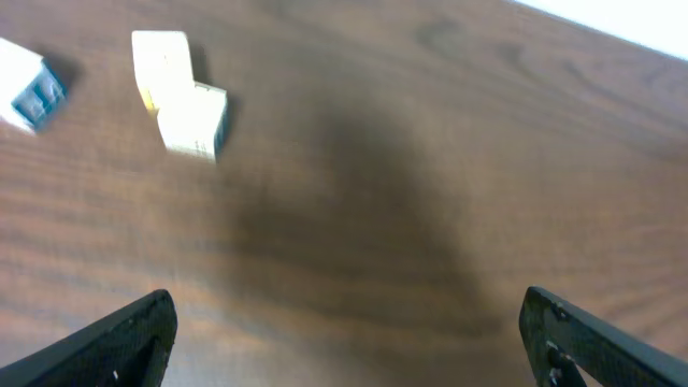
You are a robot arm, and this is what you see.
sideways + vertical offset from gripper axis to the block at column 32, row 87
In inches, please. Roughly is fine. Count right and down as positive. -6, -2
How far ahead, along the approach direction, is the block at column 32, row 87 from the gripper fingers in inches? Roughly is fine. 4
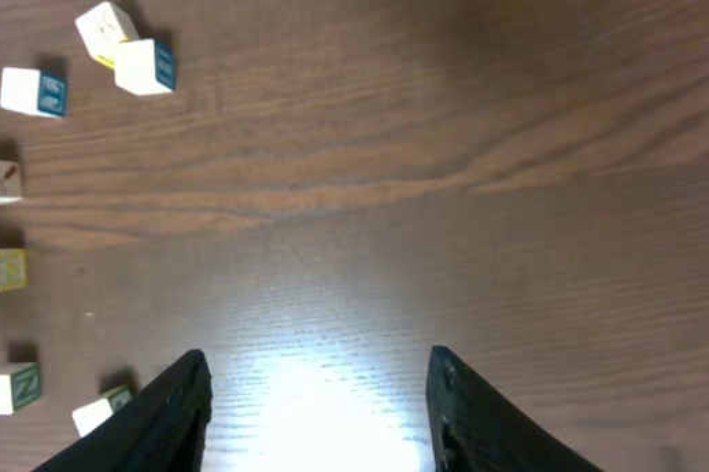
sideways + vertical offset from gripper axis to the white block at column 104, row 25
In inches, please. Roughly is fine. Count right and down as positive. -6, -3
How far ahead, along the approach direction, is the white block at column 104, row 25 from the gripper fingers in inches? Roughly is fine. 10
